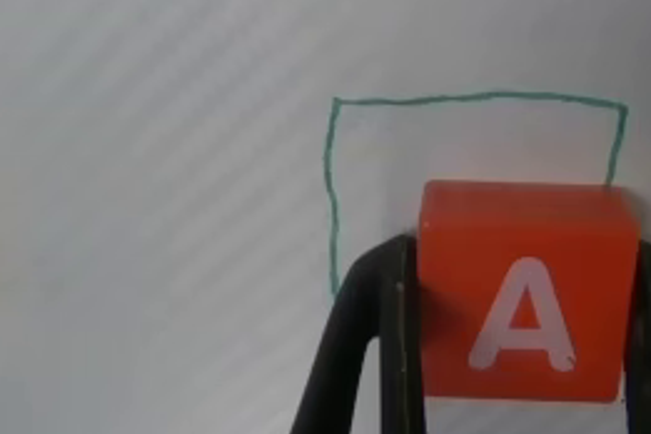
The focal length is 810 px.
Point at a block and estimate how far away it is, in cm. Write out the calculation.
Location: (525, 243)
Edge pixels: (522, 397), (529, 185)
Size in pixels = sqrt((529 - 522)^2 + (397 - 185)^2) = 212 px
Physical size ≈ 3.1 cm
Depth = focal length * physical size / size in pixels = 810 * 3.1 / 212 = 11.8 cm
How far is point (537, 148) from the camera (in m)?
0.116
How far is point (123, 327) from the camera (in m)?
0.132
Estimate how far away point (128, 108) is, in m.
0.116
